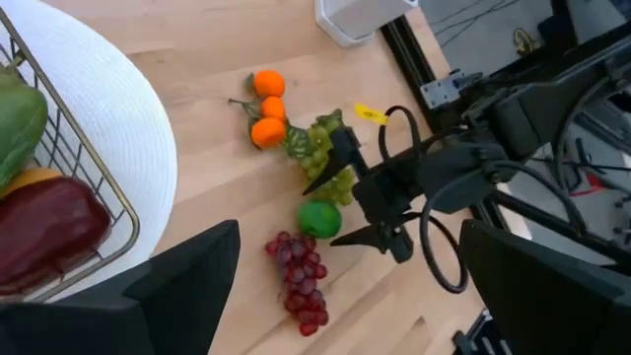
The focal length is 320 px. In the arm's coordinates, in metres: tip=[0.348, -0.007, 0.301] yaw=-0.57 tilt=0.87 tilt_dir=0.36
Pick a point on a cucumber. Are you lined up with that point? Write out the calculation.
Cucumber: pixel (23, 100)
Spot straight below the gripper: (168, 266)
Offset right in the picture ≈ -0.129 m
Offset up in the picture ≈ 0.105 m
Picture right, in the arm's axes = (cos(yaw), sin(yaw)) = (cos(-0.57), sin(-0.57)) = (0.842, -0.540)
Picture up, in the arm's axes = (-sin(yaw), cos(yaw)) = (0.540, 0.842)
Move = offset right × picture right + offset up × picture up = -0.129 × (0.842, -0.540) + 0.105 × (0.540, 0.842) = (-0.052, 0.158) m
New position = tip + move = (0.348, -0.007) + (-0.052, 0.158) = (0.296, 0.151) m
Length of the move = √((-0.052)² + 0.158²) = 0.166 m
Lined up (within 0.02 m)? 0.166 ≥ 0.02, so no
